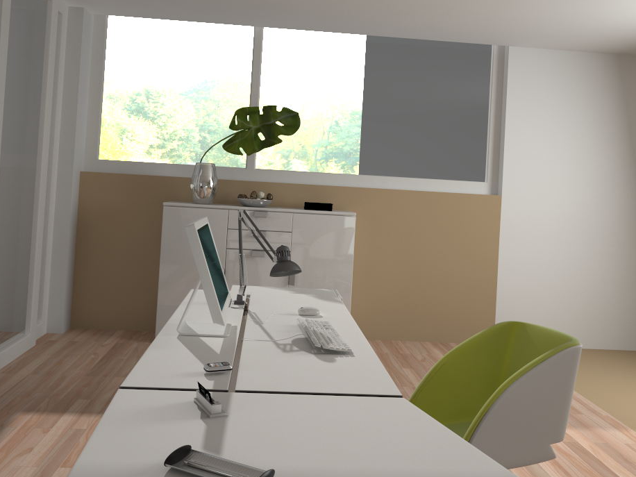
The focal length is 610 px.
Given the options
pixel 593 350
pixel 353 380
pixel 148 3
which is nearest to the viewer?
pixel 353 380

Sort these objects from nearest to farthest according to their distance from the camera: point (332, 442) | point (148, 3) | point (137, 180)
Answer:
point (332, 442)
point (148, 3)
point (137, 180)

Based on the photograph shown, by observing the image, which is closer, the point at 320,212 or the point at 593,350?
the point at 320,212

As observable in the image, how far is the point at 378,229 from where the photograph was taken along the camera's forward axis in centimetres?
531

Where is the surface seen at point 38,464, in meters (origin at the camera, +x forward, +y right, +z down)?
(2.79, -1.22, 0.98)

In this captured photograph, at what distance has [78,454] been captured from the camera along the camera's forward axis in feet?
9.54

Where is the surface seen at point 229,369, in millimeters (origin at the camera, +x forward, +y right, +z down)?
(1916, -270, 395)

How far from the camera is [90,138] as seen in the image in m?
5.13

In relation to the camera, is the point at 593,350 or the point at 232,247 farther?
the point at 593,350

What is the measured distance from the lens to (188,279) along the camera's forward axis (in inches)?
190

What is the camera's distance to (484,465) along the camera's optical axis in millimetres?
1393

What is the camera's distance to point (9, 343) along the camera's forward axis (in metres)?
4.18

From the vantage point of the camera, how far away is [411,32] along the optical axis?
4972 mm

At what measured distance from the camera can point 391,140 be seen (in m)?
5.36

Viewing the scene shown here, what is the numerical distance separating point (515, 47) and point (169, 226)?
132 inches

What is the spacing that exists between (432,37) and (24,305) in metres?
3.83

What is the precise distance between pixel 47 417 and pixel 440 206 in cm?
342

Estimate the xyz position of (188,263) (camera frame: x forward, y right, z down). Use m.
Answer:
(4.83, -1.01, 0.19)

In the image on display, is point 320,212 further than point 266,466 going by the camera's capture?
Yes

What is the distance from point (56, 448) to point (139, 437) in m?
1.80

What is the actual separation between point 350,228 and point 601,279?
7.79ft

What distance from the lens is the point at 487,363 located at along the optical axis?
238 centimetres

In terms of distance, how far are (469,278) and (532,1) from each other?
240cm
